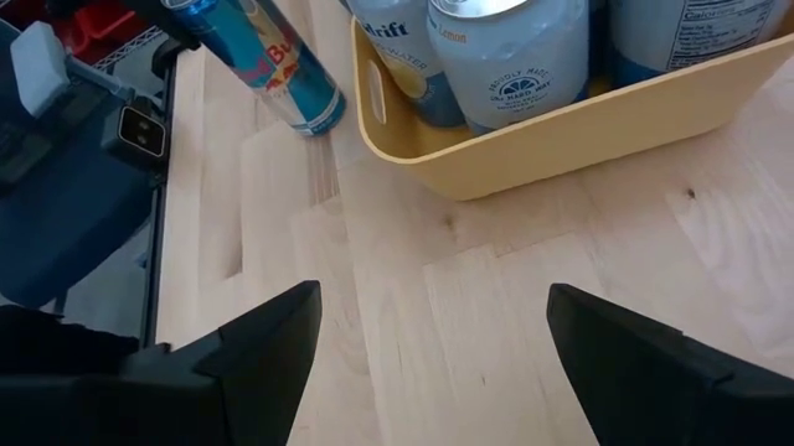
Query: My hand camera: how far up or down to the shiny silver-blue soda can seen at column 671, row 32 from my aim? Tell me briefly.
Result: Roughly 7.2 centimetres up.
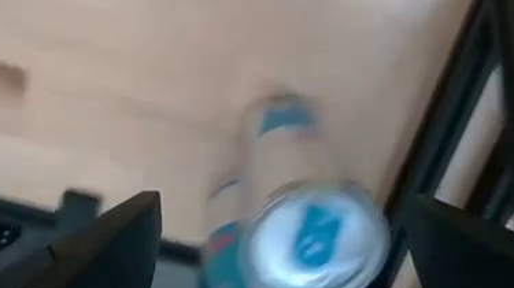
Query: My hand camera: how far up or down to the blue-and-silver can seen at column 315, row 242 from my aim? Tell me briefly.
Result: Roughly 4.2 centimetres down.
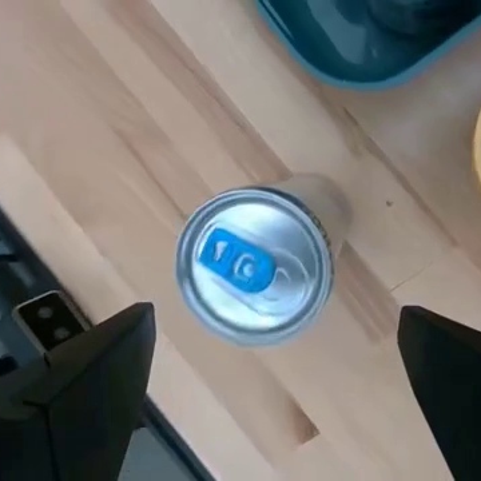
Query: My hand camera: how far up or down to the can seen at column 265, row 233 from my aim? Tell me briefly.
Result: Roughly 1.0 centimetres up.
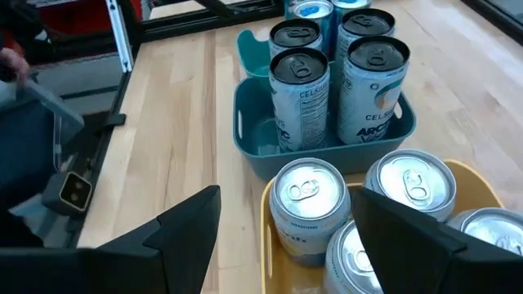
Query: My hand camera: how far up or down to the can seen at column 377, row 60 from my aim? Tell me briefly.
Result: Roughly 4.7 centimetres up.
